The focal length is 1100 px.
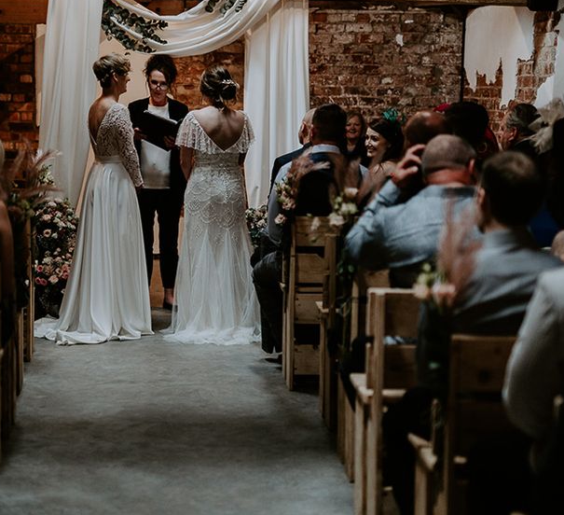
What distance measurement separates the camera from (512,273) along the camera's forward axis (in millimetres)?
2913

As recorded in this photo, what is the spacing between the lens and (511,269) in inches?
115

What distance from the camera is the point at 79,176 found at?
7.42 metres

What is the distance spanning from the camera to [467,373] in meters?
2.87

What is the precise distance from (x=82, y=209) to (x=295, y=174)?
1949 mm

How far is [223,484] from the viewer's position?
14.2 feet

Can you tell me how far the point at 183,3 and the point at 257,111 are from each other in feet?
10.5

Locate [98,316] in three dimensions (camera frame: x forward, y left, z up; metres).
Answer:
(6.99, 1.17, -0.38)

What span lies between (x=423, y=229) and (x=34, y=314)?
4.50 metres

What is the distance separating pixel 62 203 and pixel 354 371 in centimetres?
373

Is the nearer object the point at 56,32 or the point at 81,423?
the point at 81,423

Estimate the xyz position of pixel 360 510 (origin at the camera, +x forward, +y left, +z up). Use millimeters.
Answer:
(3964, -280, -906)

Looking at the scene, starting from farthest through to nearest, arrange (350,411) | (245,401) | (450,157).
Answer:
(245,401), (350,411), (450,157)

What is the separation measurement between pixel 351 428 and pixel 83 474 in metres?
1.10

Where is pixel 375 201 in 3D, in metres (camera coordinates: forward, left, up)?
(4.19, -0.35, 0.21)

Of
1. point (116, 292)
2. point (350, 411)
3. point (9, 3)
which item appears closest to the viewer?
point (350, 411)

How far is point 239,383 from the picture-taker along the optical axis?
5.96m

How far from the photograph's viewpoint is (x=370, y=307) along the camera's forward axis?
12.1 feet

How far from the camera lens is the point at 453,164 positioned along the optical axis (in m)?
3.74

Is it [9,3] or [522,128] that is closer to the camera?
[522,128]

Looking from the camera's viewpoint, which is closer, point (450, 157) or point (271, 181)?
point (450, 157)

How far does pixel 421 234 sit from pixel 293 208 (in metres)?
1.93

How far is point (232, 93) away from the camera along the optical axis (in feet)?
22.7
